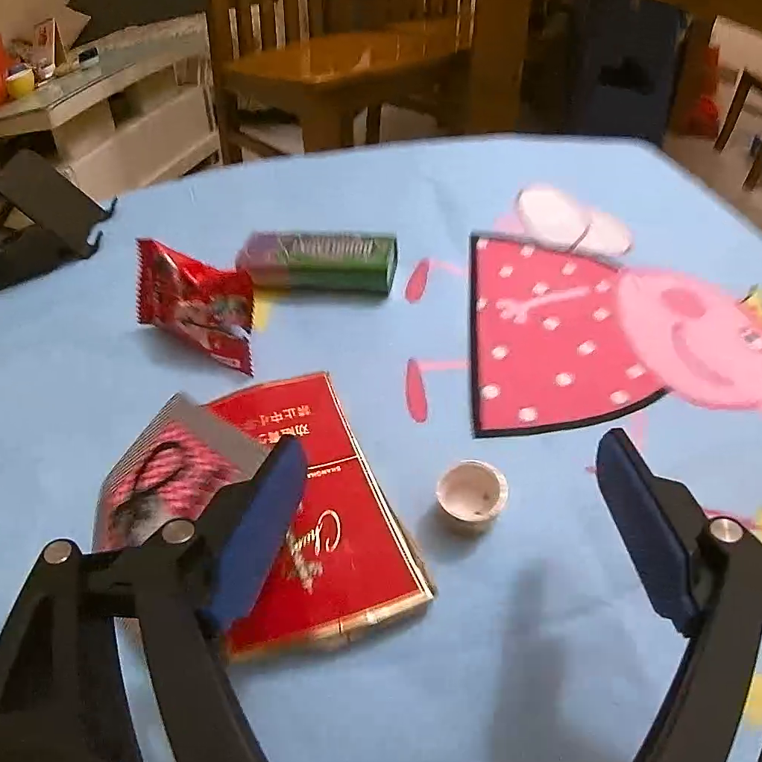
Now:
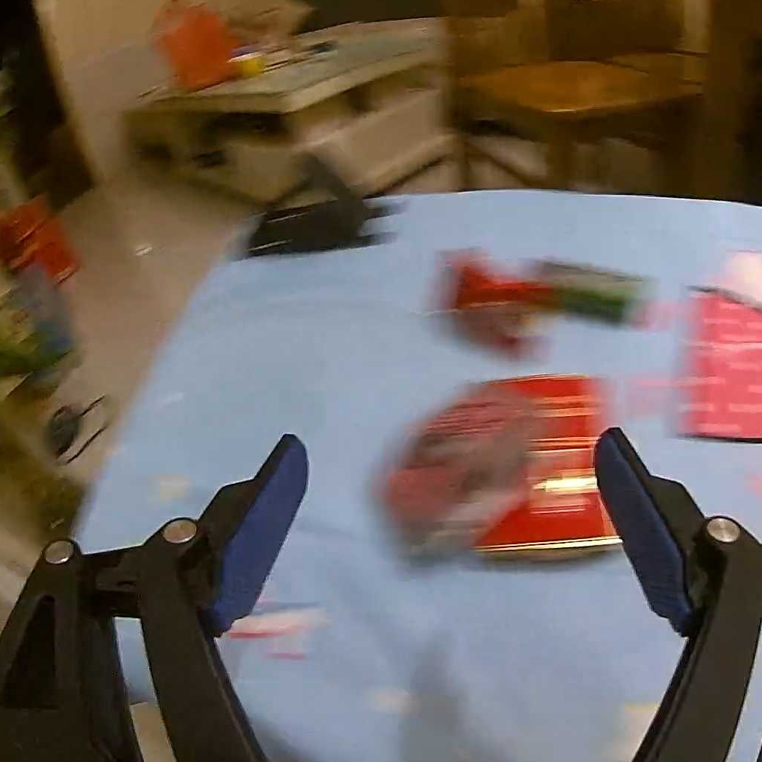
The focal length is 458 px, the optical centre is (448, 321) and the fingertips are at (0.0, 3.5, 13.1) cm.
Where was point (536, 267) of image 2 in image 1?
[263, 245]
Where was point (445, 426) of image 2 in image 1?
[139, 482]
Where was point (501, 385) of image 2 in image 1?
[218, 407]
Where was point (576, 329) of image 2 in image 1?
[327, 314]
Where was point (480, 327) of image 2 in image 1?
[196, 333]
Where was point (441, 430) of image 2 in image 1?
[136, 489]
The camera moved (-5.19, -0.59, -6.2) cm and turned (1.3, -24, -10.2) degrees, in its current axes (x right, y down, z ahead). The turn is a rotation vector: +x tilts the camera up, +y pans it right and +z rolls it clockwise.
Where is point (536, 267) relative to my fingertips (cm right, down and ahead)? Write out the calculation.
Match in image 1: (263, 245)
Lens distortion: too large to triangulate
Estimated depth ≈ 30.9 cm
Right of the camera ≈ 6.1 cm
Down from the camera ≈ -3.8 cm
From the fingertips = (right, down, depth) - fingertips = (6.1, -3.8, 30.9) - (0.0, 3.5, 13.1) = (6.1, -7.3, 17.8) cm
Would closing now pinch that exact spot? no
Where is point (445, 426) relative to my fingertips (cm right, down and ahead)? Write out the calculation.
Match in image 1: (139, 482)
Lens distortion: too large to triangulate
Estimated depth ≈ 21.2 cm
Right of the camera = (x - centre x) · depth / focal length = (445 - 448) · 21.2 / 458 = -0.1 cm
Down from the camera = (y - centre y) · depth / focal length = (426 - 321) · 21.2 / 458 = 4.9 cm
From the fingertips = (right, down, depth) - fingertips = (-0.1, 4.9, 21.2) - (0.0, 3.5, 13.1) = (-0.1, 1.4, 8.1) cm
Would closing now pinch that exact spot? no
